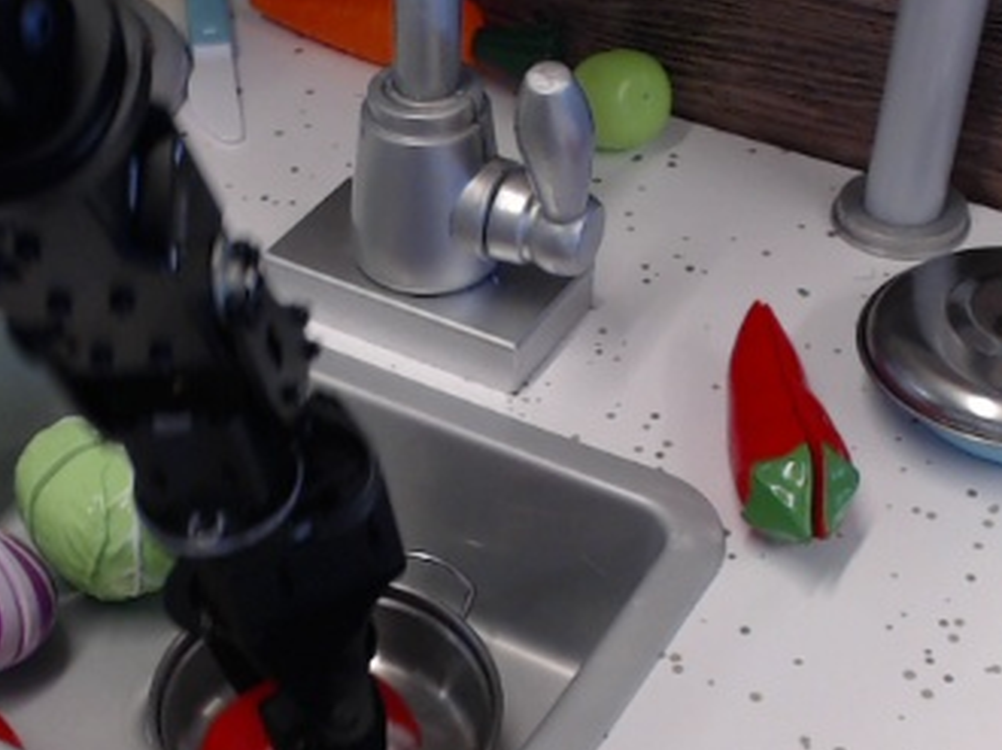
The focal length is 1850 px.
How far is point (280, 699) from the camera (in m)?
0.46
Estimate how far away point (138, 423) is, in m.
0.39
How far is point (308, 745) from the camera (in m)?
0.46
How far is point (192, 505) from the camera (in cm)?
41.5
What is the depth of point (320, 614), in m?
0.45
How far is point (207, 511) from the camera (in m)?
0.42
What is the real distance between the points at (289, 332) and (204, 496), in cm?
4.1
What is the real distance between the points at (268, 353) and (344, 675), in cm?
8.9
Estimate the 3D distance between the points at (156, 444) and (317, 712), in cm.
7.8
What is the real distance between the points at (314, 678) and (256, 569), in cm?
3.1
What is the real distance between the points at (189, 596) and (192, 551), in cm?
7.1
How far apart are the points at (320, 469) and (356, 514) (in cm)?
1.9
